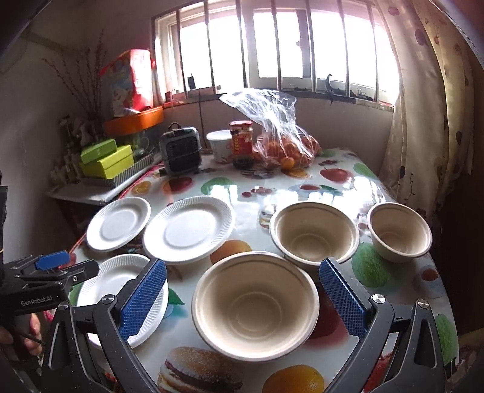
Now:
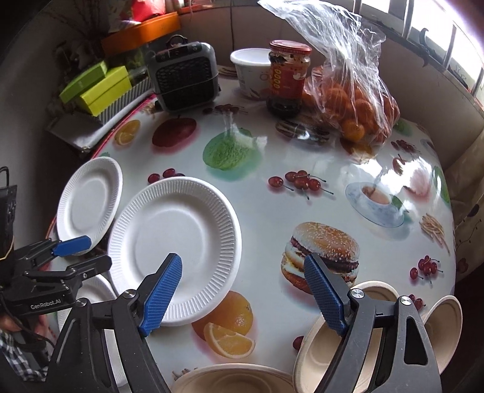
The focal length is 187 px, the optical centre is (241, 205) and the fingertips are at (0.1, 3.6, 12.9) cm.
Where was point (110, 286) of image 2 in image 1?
[148, 258]
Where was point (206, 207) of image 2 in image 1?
[213, 207]
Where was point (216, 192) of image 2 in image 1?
[219, 199]
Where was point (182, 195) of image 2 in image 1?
[196, 204]
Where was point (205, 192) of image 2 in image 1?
[212, 200]
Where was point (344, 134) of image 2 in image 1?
[282, 166]
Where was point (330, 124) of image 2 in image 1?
[272, 162]
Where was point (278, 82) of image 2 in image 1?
[237, 146]
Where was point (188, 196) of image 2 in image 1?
[200, 204]
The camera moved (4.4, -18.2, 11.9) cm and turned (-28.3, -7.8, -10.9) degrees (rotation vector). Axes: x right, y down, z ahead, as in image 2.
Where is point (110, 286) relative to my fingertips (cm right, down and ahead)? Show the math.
Match in image 1: (148, 258)
Lens distortion: too large to triangulate
Depth by eye ≈ 17.3 cm
Right of the camera ≈ -16.3 cm
Down from the camera ≈ 10.1 cm
From the fingertips = (right, down, depth) - fingertips = (-16.3, 10.1, 17.3) - (0.1, 3.6, 12.9) = (-16.4, 6.5, 4.4) cm
If I closed now, would that point be between the fingertips? no
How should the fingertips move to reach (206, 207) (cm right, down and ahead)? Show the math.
Match in image 1: (213, 207)
Lens distortion: small
Corrected for the turn = (213, 207) rotated by (28.3, 7.8, 10.9) degrees = (247, 104)
Disparity in y = 104 - 207 = -103 px
Pixels from centre = 104 - 205 = -101 px
Depth = (focal length × move down - pixels from centre × move ahead) / disparity = (187 × (-18.2) - (-101) × 11.9) / (-103) = (-3403.4 - (-1201.9)) / (-103) = -2201.5 / (-103) = 21.4 cm
Right of the camera = (x - centre x) × depth / focal length = (206 - 241) × 21.4 / 187 = -4.0 cm
Down from the camera = (y - centre y) × depth / focal length = (207 - 205) × 21.4 / 187 = 0.2 cm
From the fingertips = (right, down, depth) - fingertips = (-4.0, 0.2, 21.4) - (0.1, 3.6, 12.9) = (-4.1, -3.4, 8.5) cm
If I closed now, would that point be between the fingertips? no
